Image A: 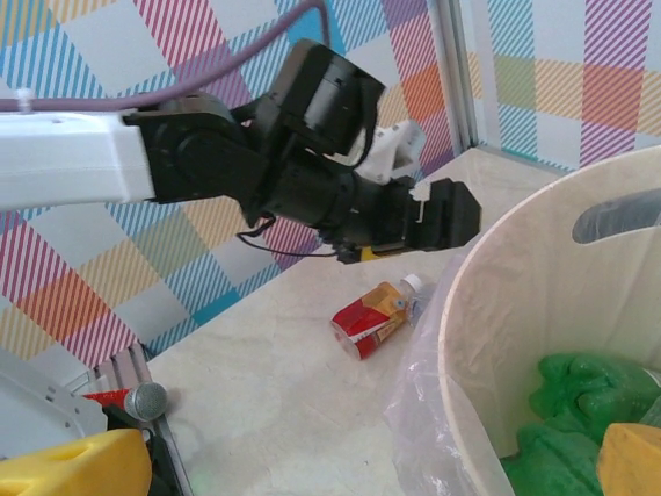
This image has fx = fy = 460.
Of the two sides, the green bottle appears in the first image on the right.
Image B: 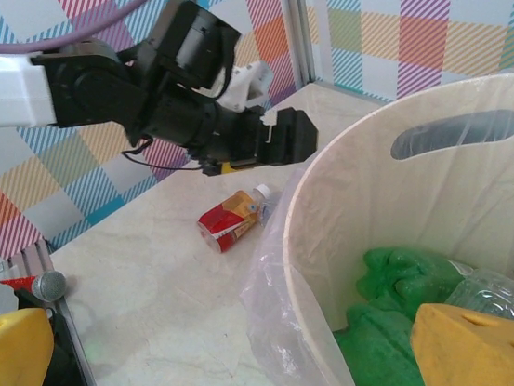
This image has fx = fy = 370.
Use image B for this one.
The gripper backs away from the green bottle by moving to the left.
